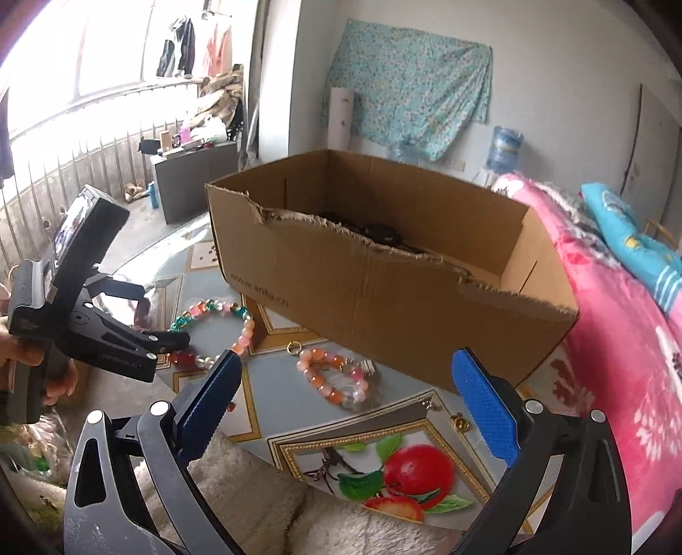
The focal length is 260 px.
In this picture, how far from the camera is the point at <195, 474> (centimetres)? 12.3 cm.
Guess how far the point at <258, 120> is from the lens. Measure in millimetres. 1684 mm.
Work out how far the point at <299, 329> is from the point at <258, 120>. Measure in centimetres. 205.5 cm.
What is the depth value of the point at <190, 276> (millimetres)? 277 mm.
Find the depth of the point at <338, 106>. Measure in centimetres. 177.8 cm.
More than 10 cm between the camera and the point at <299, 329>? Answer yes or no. Yes.
